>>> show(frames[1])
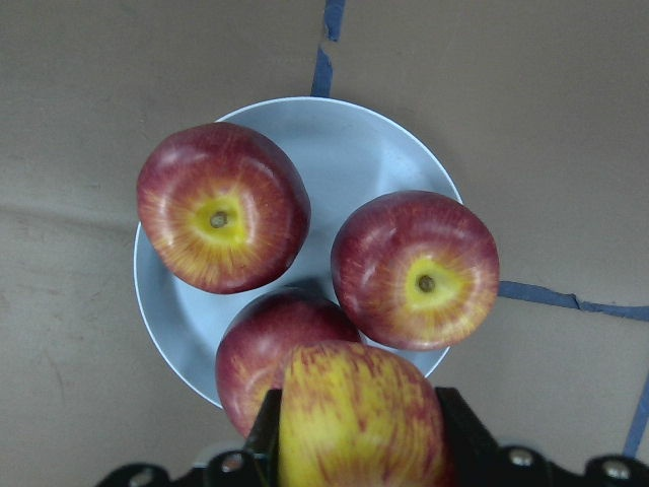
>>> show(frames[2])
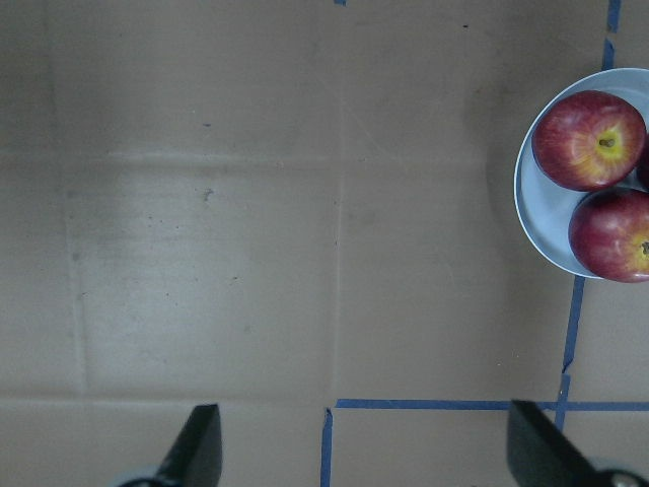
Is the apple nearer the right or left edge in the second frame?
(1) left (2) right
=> 2
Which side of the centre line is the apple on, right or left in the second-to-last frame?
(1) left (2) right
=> 1
